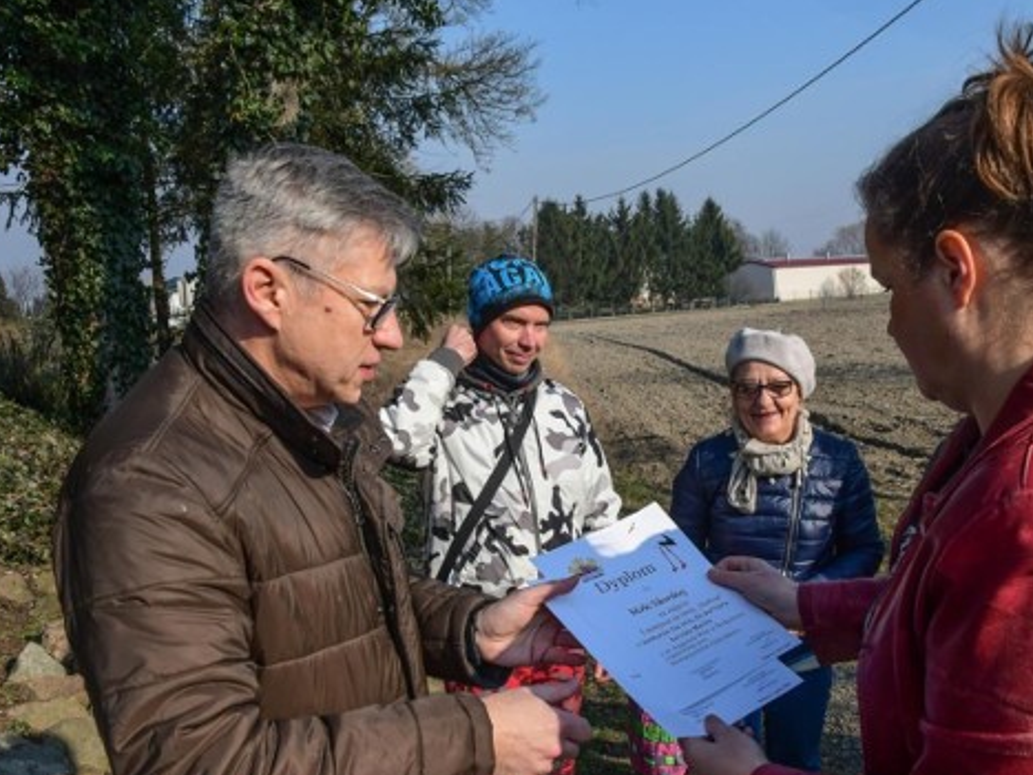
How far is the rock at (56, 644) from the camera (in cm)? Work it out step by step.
Opposite edges: (54, 618), (71, 672)
Actual size ≈ 35.5 cm
Size in the image = √((71 − 54)² + (672 − 618)²) = 57 px
Focal length ≈ 1010 px
Distance = focal length × actual size / size in the image = 1010 × 35.5 / 57 = 629.0 cm
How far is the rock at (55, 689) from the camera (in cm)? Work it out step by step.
Opposite edges: (21, 691), (83, 685)
Actual size ≈ 35.2 cm
Size in the image = √((83 − 21)² + (691 − 685)²) = 62 px
Distance = focal length × actual size / size in the image = 1010 × 35.2 / 62 = 573.4 cm
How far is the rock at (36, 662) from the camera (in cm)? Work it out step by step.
Opposite edges: (7, 679), (66, 670)
Actual size ≈ 34.8 cm
Size in the image = √((66 − 7)² + (679 − 670)²) = 60 px
Distance = focal length × actual size / size in the image = 1010 × 34.8 / 60 = 585.8 cm
